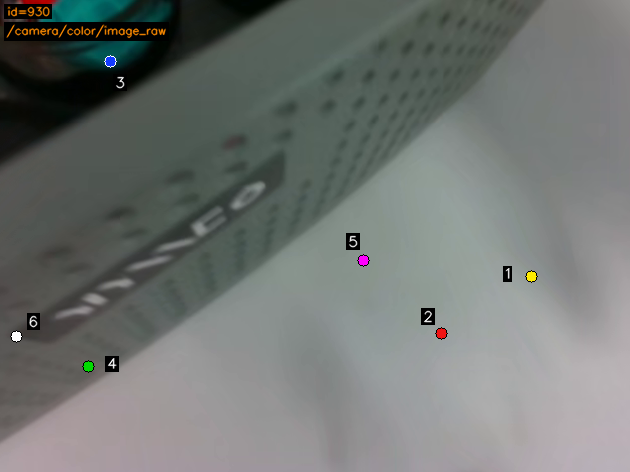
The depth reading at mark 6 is 0.11 meters.
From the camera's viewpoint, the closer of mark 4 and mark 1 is mark 4.
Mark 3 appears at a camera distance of 0.20 meters.
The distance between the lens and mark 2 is 0.23 meters.
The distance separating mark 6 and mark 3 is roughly 0.11 meters.
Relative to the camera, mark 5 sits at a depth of 0.23 meters.
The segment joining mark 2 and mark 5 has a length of 0.04 meters.
